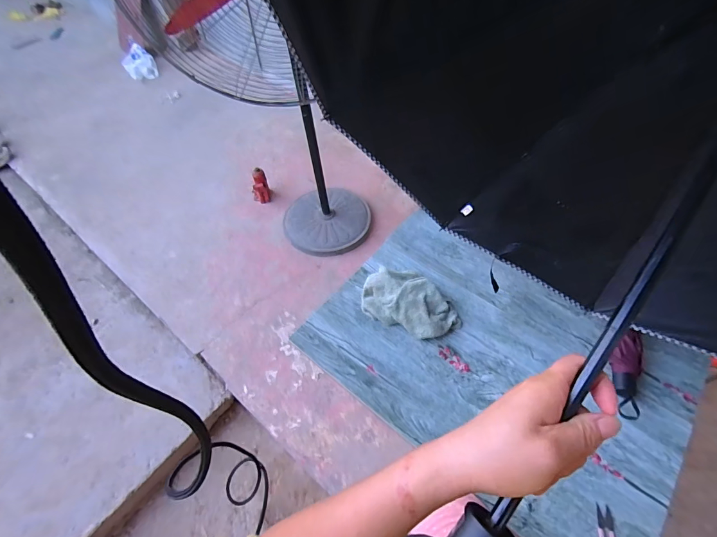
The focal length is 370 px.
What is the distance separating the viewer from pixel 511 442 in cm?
23.2

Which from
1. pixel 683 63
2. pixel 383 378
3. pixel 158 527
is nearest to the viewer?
pixel 683 63

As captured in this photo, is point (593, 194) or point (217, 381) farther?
point (217, 381)

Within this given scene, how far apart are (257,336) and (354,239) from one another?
1.826 feet

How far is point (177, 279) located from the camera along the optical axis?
57.12 inches

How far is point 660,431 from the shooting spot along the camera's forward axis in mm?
646

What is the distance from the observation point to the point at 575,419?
0.240m

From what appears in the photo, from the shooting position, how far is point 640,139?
527mm

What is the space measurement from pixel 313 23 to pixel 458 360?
0.621 meters

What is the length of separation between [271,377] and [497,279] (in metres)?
0.818

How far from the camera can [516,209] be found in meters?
0.690

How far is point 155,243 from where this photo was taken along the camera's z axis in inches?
60.18

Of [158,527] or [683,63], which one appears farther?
[158,527]

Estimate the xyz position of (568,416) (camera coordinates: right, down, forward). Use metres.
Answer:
(0.139, 0.098, 0.242)

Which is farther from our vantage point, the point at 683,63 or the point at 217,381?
the point at 217,381

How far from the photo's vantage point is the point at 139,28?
6.644 ft

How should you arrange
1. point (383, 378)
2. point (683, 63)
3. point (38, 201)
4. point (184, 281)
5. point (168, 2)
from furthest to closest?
point (168, 2)
point (38, 201)
point (184, 281)
point (383, 378)
point (683, 63)

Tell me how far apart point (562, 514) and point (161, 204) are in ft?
5.838

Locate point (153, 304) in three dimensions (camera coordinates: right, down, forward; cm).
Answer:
(-78.4, 13.6, 139.9)

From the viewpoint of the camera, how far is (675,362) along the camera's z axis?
2.343 ft

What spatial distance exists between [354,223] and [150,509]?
4.022 ft

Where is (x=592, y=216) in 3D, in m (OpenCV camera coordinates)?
(0.400, -0.088, 0.625)

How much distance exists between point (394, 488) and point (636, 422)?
0.628 metres
